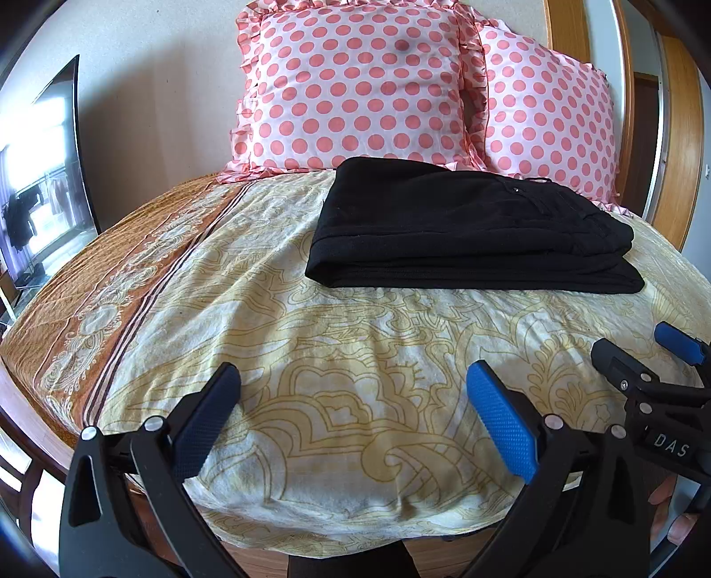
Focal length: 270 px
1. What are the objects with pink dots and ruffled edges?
Two pillows
2. Distance of the yellow patterned bedsheet at (338, 356) from the lens?
0.129 m
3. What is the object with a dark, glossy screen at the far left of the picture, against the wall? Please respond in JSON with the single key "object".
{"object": "television"}
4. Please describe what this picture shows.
The picture shows a folded black garment lying on a bed with a yellow patterned sheet and polka-dot pillows, with black gripper jaws with blue pads in the foreground.
